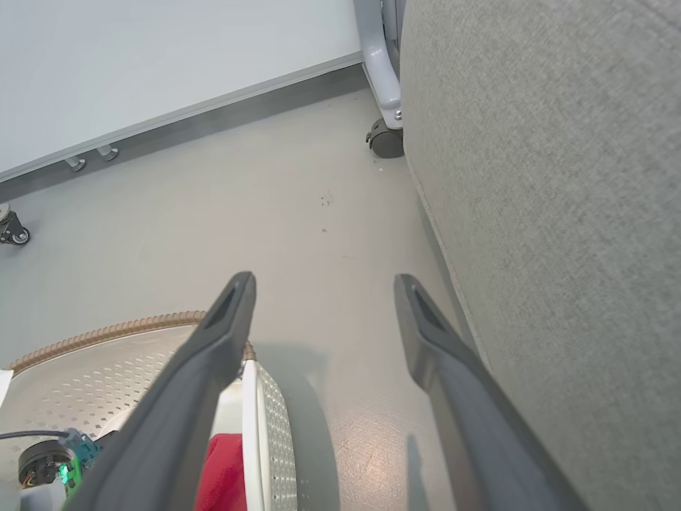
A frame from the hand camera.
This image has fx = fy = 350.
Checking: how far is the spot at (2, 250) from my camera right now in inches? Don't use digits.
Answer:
Twenty-seven inches
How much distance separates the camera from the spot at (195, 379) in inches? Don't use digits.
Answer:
Three inches
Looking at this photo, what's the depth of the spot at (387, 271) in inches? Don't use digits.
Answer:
Nineteen inches
